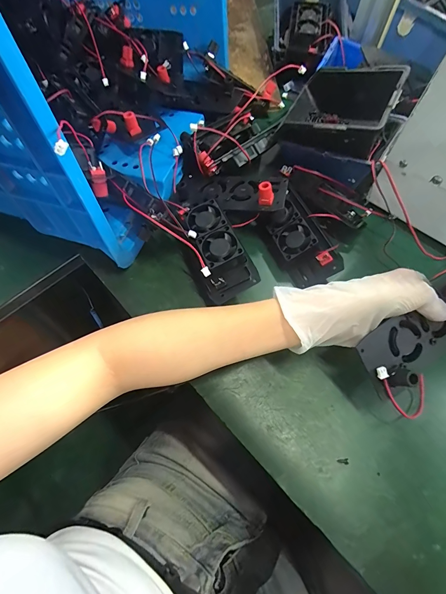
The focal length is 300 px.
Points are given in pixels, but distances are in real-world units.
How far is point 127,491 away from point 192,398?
62.5 cm

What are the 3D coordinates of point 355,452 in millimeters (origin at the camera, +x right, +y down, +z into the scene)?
(118, 139, 272)

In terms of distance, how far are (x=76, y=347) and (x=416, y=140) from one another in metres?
0.398

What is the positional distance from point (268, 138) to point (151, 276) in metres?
0.250

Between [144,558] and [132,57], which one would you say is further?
[132,57]

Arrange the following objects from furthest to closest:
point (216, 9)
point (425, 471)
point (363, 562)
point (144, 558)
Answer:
point (216, 9) → point (144, 558) → point (425, 471) → point (363, 562)

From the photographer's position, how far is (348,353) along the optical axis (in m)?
0.323

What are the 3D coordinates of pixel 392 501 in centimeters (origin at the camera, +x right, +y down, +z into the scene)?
(14.2, 17.2, 25.5)

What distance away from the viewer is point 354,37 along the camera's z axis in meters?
0.501

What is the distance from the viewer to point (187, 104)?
0.435 m

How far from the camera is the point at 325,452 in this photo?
0.271 meters

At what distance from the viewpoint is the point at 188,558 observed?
0.310 meters

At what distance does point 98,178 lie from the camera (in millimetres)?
303

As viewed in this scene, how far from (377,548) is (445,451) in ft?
0.345

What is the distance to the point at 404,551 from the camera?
23.8cm

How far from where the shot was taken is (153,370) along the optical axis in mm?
270

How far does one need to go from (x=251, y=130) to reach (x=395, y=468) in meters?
0.438

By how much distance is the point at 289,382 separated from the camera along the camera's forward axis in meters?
0.302

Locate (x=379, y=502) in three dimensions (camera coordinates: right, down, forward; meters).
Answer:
(0.131, 0.172, 0.254)

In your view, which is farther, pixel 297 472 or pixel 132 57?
pixel 132 57

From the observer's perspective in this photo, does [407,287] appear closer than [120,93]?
Yes

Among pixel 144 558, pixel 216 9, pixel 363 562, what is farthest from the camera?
pixel 216 9

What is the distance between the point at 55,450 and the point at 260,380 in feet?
2.838
